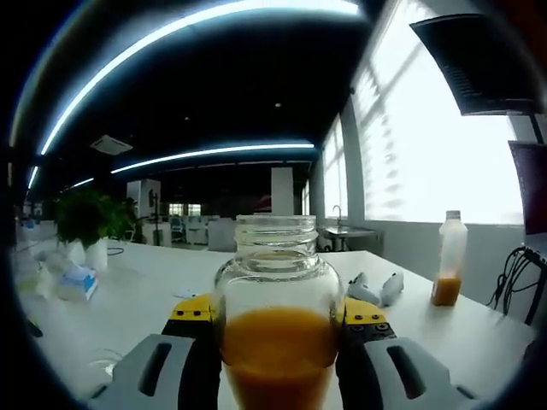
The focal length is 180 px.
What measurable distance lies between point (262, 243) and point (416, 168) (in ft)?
4.71

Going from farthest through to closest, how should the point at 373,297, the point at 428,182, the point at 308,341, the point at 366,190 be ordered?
1. the point at 366,190
2. the point at 428,182
3. the point at 373,297
4. the point at 308,341

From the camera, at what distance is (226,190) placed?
492.3cm

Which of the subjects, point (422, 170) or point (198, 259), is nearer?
point (198, 259)

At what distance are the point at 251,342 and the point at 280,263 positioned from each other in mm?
38

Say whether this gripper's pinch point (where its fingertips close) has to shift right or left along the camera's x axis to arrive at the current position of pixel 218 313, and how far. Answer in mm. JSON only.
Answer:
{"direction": "left", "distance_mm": 41}

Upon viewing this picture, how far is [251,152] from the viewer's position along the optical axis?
4.65m

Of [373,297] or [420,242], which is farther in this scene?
[420,242]

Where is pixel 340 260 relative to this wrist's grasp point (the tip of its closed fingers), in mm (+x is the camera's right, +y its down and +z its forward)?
(250, 163, 637)

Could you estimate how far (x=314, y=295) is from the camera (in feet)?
0.24

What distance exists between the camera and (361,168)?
6.837ft

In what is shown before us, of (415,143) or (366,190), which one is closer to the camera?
(415,143)

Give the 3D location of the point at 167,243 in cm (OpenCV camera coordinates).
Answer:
(-295.8, 84.3, 397.2)

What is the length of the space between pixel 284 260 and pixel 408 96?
161.2 cm

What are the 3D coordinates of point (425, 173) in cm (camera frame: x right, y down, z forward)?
(99.4, -26.2, 95.4)

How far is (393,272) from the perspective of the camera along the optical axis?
0.54 metres

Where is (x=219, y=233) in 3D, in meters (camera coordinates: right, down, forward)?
(-0.942, 0.333, 2.587)

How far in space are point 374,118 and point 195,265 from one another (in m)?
2.07

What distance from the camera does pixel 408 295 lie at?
13.54 inches

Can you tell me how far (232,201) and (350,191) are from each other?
3393 mm

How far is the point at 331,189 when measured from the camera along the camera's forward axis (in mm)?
3418

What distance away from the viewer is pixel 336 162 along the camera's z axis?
3.13 meters

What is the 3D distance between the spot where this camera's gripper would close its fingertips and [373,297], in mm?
306

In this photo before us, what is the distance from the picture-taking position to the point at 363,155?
200.3 cm

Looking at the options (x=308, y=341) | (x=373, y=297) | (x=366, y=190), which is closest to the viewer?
(x=308, y=341)

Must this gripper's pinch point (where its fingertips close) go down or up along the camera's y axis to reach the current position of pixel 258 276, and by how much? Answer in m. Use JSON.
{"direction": "up", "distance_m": 0.029}

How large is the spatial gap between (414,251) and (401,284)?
0.96 meters
